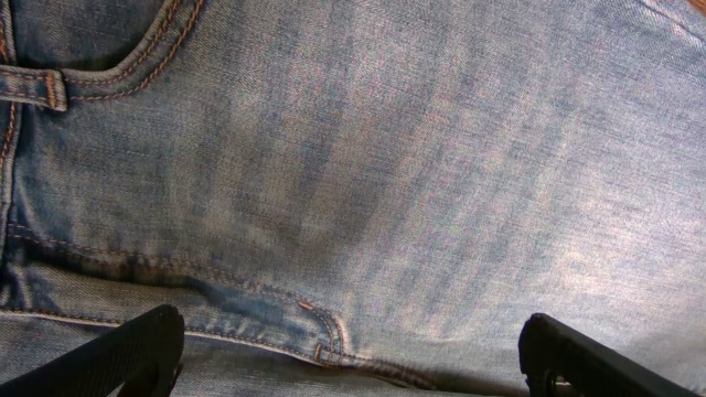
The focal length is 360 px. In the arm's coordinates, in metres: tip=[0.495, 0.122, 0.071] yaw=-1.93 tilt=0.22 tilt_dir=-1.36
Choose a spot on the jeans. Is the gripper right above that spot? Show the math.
Jeans: pixel (368, 175)
Spot straight below the gripper: (323, 218)
Error right in the picture ≈ 0.021 m
Error up in the picture ≈ 0.020 m
Picture right, in the arm's axes = (cos(yaw), sin(yaw)) = (cos(-1.93), sin(-1.93)) = (-0.352, -0.936)
Picture up, in the arm's axes = (-sin(yaw), cos(yaw)) = (0.936, -0.352)
Move = error right * picture right + error up * picture up = 0.021 * (-0.352, -0.936) + 0.020 * (0.936, -0.352) = (0.011, -0.027) m
Goal = tip + move = (0.495, 0.122) + (0.011, -0.027) = (0.506, 0.095) m
Distance to move = sqrt(0.011^2 + (-0.027)^2) = 0.029 m
Lined up (within 0.02 m)? 0.029 >= 0.02, so no
